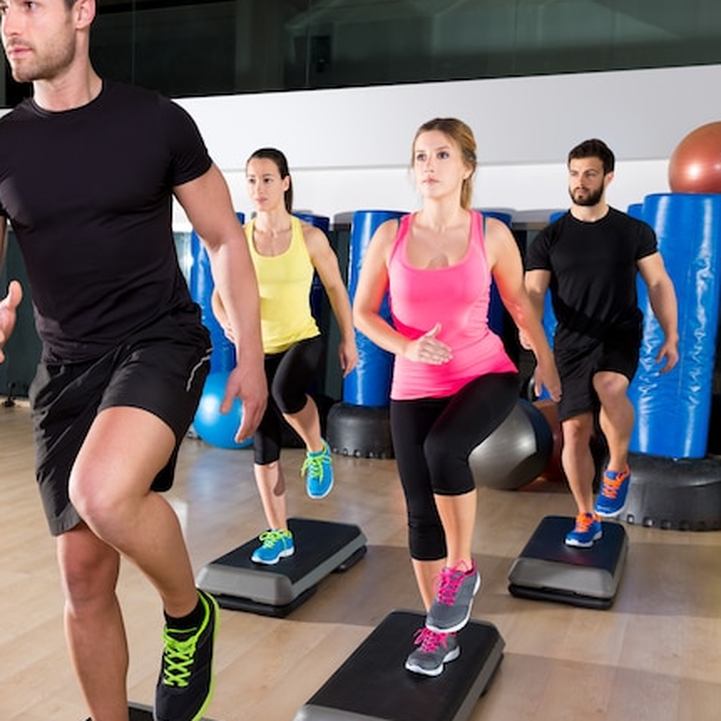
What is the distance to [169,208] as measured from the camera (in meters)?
1.92

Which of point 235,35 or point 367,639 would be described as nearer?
point 367,639

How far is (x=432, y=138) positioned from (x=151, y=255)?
1.12 metres

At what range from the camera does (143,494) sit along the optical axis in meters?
1.68

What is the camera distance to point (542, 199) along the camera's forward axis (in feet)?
21.7

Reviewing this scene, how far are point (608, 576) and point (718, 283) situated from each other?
1.88 meters

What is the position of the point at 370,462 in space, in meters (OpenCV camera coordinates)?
(0.06, 0.67, 6.16)

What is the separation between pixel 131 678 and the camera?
2797 mm

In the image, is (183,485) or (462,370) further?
(183,485)

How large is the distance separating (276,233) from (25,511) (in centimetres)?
213

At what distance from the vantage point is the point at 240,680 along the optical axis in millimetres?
2783

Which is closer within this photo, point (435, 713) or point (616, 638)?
point (435, 713)

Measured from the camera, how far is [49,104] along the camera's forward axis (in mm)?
1810

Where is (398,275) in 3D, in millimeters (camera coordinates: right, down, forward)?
(111, -247, 2751)

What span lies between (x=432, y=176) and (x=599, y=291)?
1352mm

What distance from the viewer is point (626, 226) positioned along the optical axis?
12.3 feet

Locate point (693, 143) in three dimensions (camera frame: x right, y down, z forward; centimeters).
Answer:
(176, -115, 506)

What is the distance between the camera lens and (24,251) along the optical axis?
178 centimetres

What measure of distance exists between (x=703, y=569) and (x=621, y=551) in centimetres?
45

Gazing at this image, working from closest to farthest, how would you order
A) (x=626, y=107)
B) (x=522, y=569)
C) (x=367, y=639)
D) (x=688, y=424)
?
(x=367, y=639) → (x=522, y=569) → (x=688, y=424) → (x=626, y=107)

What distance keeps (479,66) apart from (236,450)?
10.6ft

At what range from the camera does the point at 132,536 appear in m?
1.66

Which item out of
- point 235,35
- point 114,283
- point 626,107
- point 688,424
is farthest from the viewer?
point 235,35
